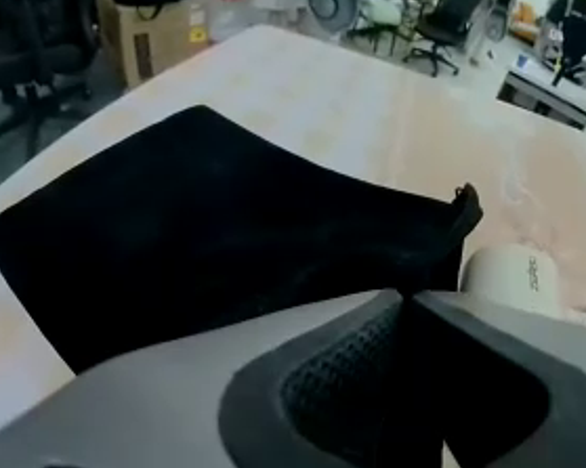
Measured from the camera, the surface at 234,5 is 58 in away.
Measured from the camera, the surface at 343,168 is 13 in away.
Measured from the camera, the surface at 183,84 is 15 in away.
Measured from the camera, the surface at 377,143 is 14 in away.
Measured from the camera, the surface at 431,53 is 106 in away.
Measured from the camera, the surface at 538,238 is 11 in away.
